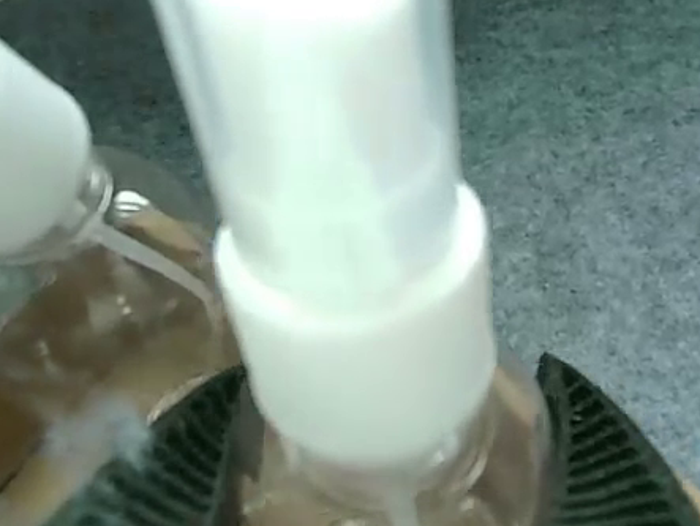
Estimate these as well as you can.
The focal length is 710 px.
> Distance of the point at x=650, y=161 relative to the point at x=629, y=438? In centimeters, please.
14 cm
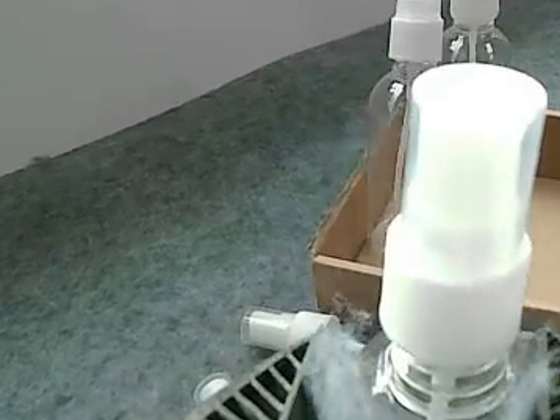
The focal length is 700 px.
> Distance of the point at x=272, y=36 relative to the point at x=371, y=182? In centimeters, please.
22 cm
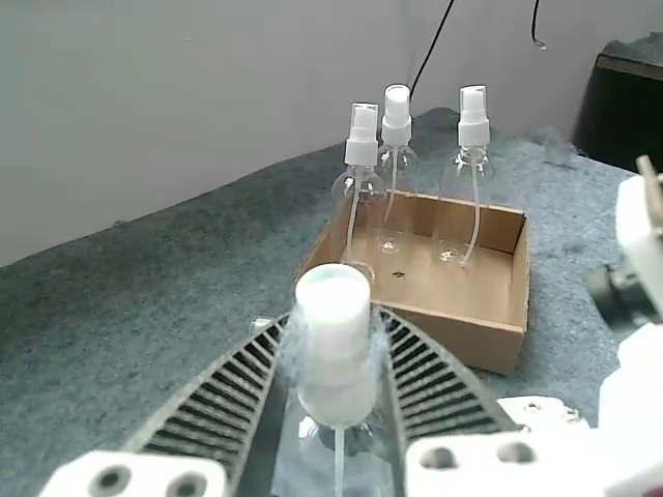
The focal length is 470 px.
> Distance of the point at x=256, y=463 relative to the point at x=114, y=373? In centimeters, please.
27 cm
